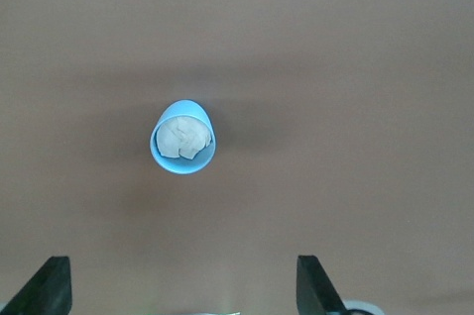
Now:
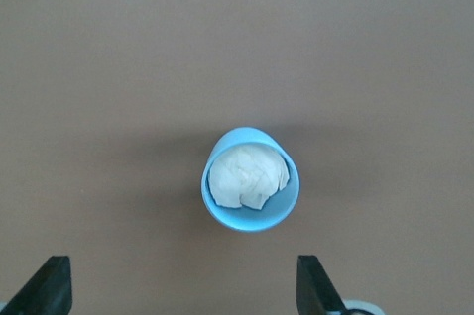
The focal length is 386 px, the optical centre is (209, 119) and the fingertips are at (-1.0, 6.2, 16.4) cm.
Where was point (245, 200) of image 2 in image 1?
[182, 152]
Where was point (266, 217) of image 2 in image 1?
[195, 164]
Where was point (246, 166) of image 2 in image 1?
[184, 129]
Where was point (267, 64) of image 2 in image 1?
[204, 54]
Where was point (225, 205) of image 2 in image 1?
[167, 156]
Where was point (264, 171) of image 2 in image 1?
[196, 133]
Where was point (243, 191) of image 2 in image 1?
[181, 146]
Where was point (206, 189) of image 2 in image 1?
[154, 145]
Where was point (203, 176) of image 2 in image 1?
[151, 136]
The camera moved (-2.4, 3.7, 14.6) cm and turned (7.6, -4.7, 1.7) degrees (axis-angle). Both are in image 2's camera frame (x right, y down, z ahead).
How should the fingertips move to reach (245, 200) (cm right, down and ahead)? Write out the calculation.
In image 1: (182, 152)
Lens distortion: small
Without the rotation = (182, 152) rotated by (-7.6, 4.7, -1.7) degrees = (215, 205)
Disparity in x = 215 − 245 = -30 px
Pixels from centre = 215 − 209 = 6 px
Depth = (focal length × move right − pixels from centre × move ahead) / disparity = (386 × (-2.4) − 6 × 14.6) / (-30) = (-926.4 − 87.6) / (-30) = -1014 / (-30) = 33.8 cm
Right of the camera = (x − centre x) × depth / focal length = (245 − 209) × 33.8 / 386 = 3.2 cm
Down from the camera = (y − centre y) × depth / focal length = (200 − 119) × 33.8 / 386 = 7.1 cm
Offset = (right, down, depth) − fingertips = (3.2, 7.1, 33.8) − (-1.0, 6.2, 16.4) = (4.2, 0.9, 17.4) cm
Between the fingers? no
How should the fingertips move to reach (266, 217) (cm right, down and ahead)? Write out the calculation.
In image 1: (195, 164)
Lens distortion: small
Without the rotation = (195, 164) rotated by (-7.6, 4.7, -1.7) degrees = (229, 217)
Disparity in x = 229 − 266 = -37 px
Pixels from centre = 229 − 209 = 20 px
Depth = (focal length × move right − pixels from centre × move ahead) / disparity = (386 × (-2.4) − 20 × 14.6) / (-37) = (-926.4 − 292) / (-37) = -1218.4 / (-37) = 32.9 cm
Right of the camera = (x − centre x) × depth / focal length = (266 − 209) × 32.9 / 386 = 4.9 cm
Down from the camera = (y − centre y) × depth / focal length = (217 − 119) × 32.9 / 386 = 8.4 cm
Offset = (right, down, depth) − fingertips = (4.9, 8.4, 32.9) − (-1.0, 6.2, 16.4) = (5.9, 2.2, 16.5) cm
Between the fingers? no
